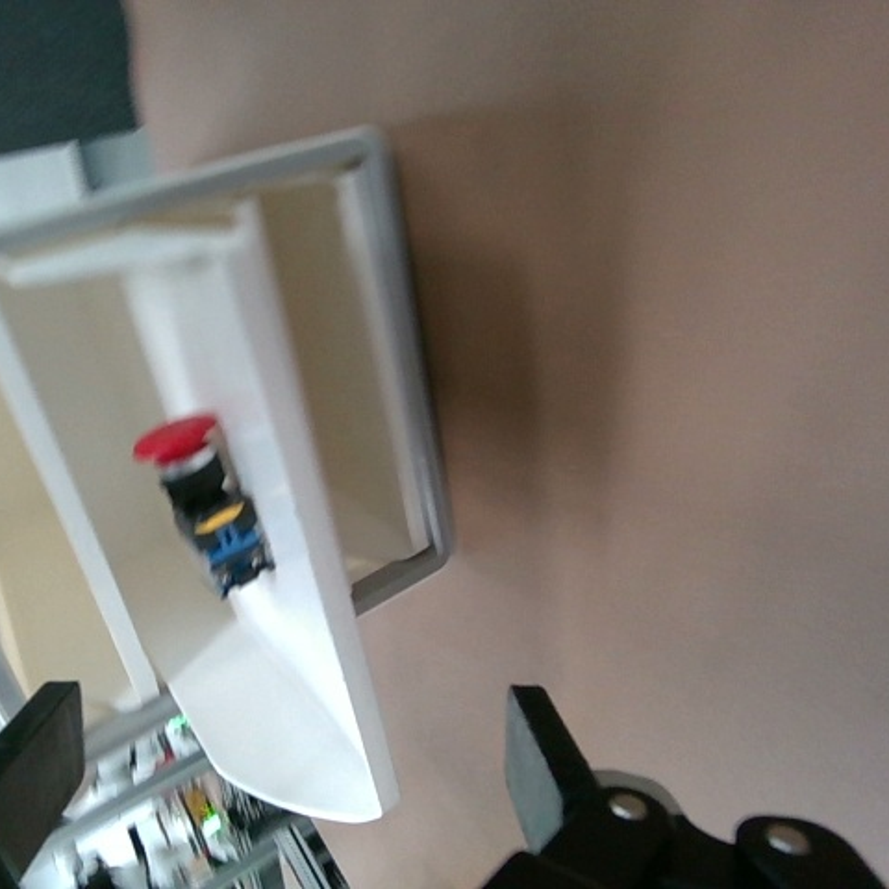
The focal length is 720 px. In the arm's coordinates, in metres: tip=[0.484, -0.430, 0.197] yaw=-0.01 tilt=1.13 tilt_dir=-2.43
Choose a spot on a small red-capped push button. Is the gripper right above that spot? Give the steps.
Small red-capped push button: pixel (178, 439)
Spot straight below the gripper: (801, 413)
Gap right in the picture ~ -0.163 m
Gap up in the picture ~ -0.047 m
Picture right, in the arm's axes = (cos(yaw), sin(yaw)) = (cos(-0.01), sin(-0.01)) = (1.000, -0.010)
Picture up, in the arm's axes = (-sin(yaw), cos(yaw)) = (0.010, 1.000)
Move = gap right * picture right + gap up * picture up = -0.163 * (1.000, -0.010) + (-0.047) * (0.010, 1.000) = (-0.163, -0.045) m
Target = tip + move = (0.484, -0.430) + (-0.163, -0.045) = (0.321, -0.475) m
Length of the move = sqrt((-0.163)**2 + (-0.045)**2) = 0.169 m
Lined up (within 0.02 m)? 0.169 >= 0.02, so no
